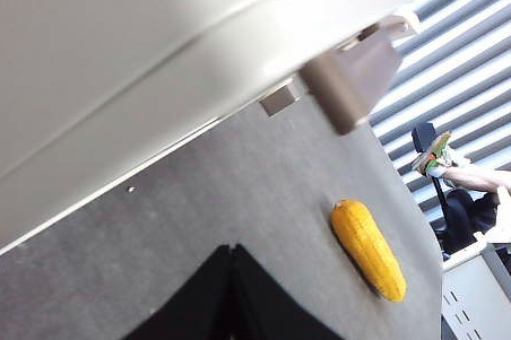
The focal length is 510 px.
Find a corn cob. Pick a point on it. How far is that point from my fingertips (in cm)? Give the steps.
Where the fingertips would meet: at (234, 282), depth: about 12.3 cm
Corn cob: at (367, 249), depth: about 57.8 cm
Ahead = object depth - fingertip depth = 57.8 - 12.3 = 45.5 cm
Right of the fingertips: about 15.4 cm
Down from the fingertips: about 7.2 cm
Distance = sqrt(ahead^2 + right^2 + down^2) = sqrt(45.5^2 + 15.4^2 + 7.2^2) = 48.6 cm
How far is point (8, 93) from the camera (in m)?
0.104
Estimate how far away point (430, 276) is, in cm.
80.3
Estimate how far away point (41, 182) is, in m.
0.112
